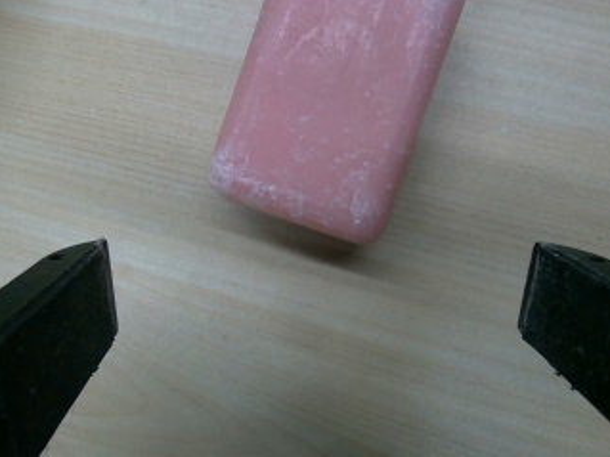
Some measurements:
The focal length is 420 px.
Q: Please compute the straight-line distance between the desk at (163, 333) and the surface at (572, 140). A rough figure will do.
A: 150 millimetres
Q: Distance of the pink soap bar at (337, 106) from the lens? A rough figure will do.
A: 109 millimetres
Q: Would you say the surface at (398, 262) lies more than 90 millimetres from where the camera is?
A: Yes
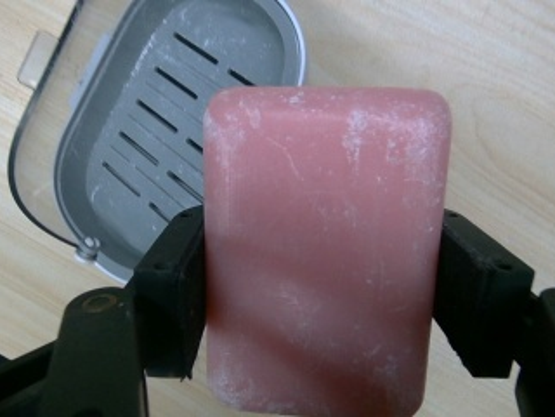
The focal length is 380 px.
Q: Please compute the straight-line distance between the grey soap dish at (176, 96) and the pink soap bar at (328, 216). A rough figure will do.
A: 117 millimetres
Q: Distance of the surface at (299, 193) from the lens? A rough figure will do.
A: 72 millimetres
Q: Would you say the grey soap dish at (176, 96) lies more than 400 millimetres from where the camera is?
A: No
